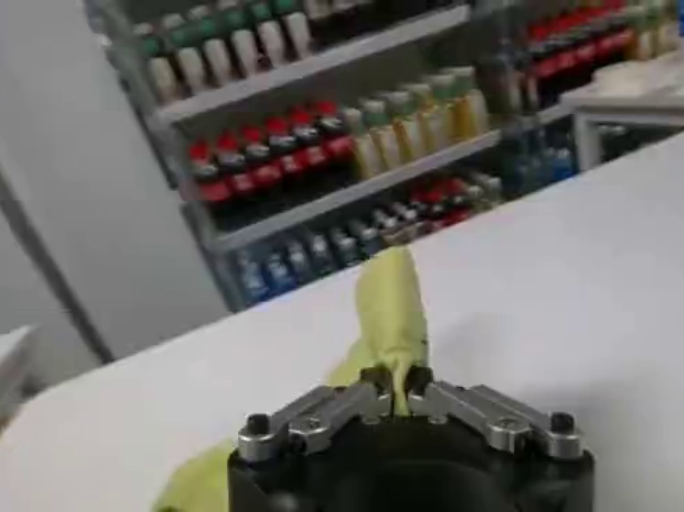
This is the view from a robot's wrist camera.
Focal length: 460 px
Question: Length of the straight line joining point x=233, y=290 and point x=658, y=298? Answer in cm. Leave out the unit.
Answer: 105.3

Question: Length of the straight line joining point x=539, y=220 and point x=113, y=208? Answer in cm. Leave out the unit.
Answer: 160.7

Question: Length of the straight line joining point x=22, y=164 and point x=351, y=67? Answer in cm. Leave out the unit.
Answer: 118.8

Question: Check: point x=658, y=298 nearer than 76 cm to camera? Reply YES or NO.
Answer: YES

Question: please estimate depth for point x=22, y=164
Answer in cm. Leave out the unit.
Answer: 165.4

